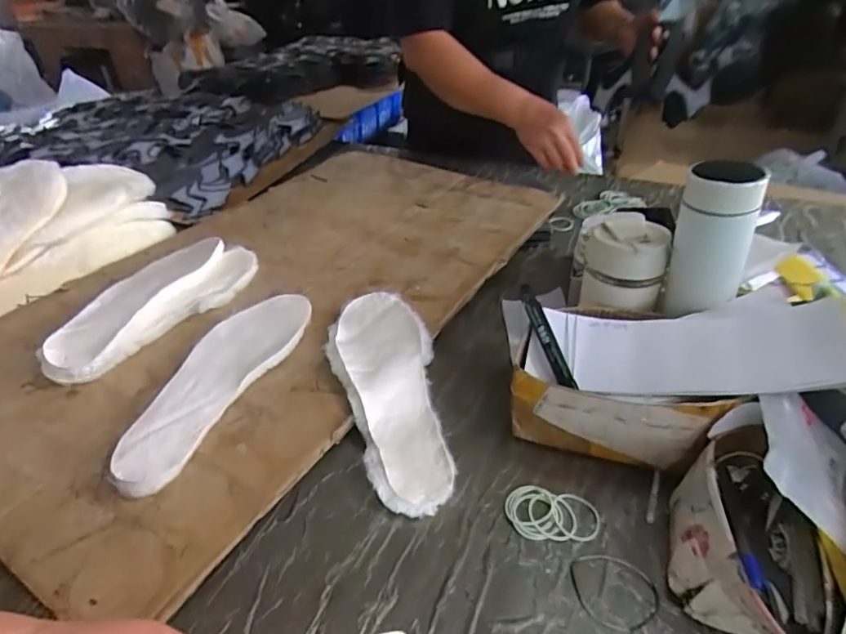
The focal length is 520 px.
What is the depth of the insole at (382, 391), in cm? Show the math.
Edges: (362, 296), (434, 513)
True size ~ 24.2 cm
Size in the image = sqrt((434 - 362)**2 + (513 - 296)**2) = 229 px
Distance = focal length * true size / size in the image = 520 * 24.2 / 229 = 55.0 cm
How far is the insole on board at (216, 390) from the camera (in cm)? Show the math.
Edges: (295, 294), (116, 488)
True size ~ 28.5 cm
Size in the image = sqrt((295 - 116)**2 + (488 - 294)**2) = 264 px
Distance = focal length * true size / size in the image = 520 * 28.5 / 264 = 56.1 cm
